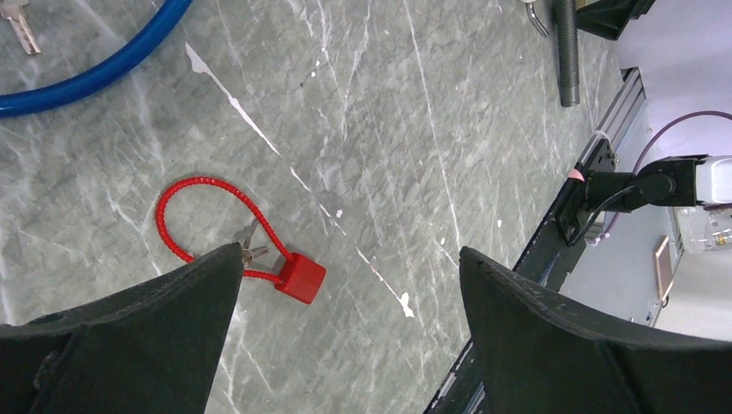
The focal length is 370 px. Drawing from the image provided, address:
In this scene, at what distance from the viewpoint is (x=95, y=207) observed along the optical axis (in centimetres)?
23.4

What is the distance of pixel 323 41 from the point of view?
31.6cm

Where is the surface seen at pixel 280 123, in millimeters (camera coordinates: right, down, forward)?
(-68, -69, 300)

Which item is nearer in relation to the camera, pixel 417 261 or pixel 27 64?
pixel 27 64

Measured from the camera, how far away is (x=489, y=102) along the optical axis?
17.73 inches

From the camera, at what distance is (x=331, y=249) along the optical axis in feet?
1.11

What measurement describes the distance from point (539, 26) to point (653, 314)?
768 mm

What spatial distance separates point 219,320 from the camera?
0.13 m

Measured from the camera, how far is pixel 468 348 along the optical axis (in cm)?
46.8

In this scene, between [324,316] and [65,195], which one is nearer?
[65,195]

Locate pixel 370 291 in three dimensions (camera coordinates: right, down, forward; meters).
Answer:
(0.006, 0.082, 0.369)

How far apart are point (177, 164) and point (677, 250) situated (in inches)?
45.39

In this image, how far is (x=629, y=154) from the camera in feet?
2.33

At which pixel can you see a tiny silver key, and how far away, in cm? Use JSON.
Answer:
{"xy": [19, 24], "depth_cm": 20.7}

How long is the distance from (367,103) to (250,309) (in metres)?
0.21

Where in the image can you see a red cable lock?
(300,278)

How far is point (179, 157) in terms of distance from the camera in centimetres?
25.9

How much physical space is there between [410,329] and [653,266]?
753 millimetres

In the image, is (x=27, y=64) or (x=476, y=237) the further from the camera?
(x=476, y=237)
